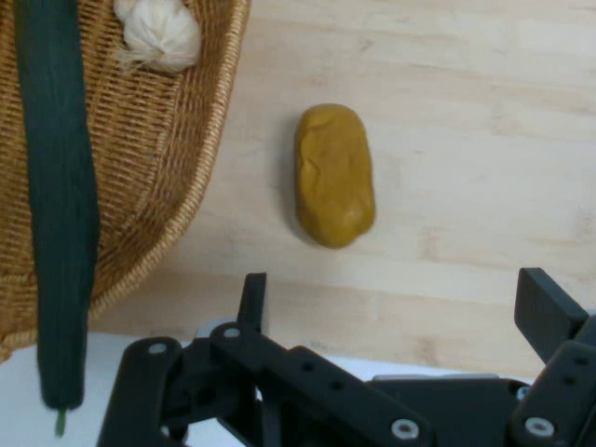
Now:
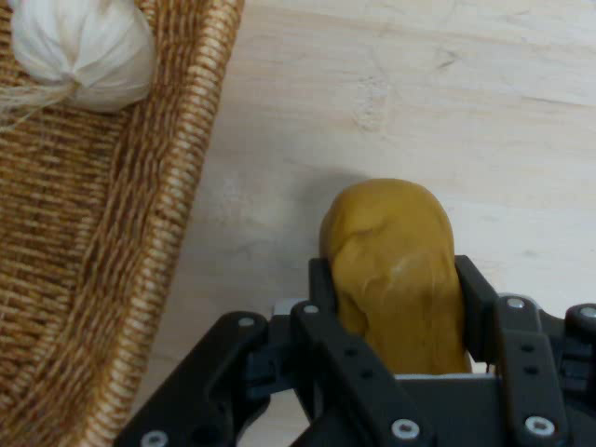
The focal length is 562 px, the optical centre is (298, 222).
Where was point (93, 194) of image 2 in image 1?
[165, 120]
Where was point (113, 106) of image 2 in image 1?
[178, 67]
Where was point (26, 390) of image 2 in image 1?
[130, 228]
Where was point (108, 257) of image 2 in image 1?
[176, 153]
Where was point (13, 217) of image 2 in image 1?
[119, 133]
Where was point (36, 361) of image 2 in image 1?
[136, 211]
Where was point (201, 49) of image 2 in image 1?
[233, 25]
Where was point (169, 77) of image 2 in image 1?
[206, 55]
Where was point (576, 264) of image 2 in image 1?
[444, 156]
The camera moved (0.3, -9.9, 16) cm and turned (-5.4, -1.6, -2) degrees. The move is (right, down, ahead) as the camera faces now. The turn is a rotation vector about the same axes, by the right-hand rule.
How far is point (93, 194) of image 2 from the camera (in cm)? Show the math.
Same point in image 1: (165, 120)
Lens distortion: small
With the camera's turn undone = (165, 120) rotated by (5.4, 1.6, 2) degrees = (183, 61)
Disparity in y = 61 - 194 = -133 px
Pixels from centre = 61 - 222 = -161 px
Depth = (focal length × move down - pixels from centre × move ahead) / disparity = (562 × (-9.9) - (-161) × 16) / (-133) = (-5563.8 - (-2576)) / (-133) = -2987.8 / (-133) = 22.5 cm
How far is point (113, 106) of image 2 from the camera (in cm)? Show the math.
Same point in image 1: (178, 67)
Lens distortion: small
With the camera's turn undone = (178, 67) rotated by (5.4, 1.6, 2) degrees = (197, 5)
Disparity in y = 5 - 106 = -101 px
Pixels from centre = 5 - 222 = -217 px
Depth = (focal length × move down - pixels from centre × move ahead) / disparity = (562 × (-9.9) - (-217) × 16) / (-101) = (-5563.8 - (-3472)) / (-101) = -2091.8 / (-101) = 20.7 cm
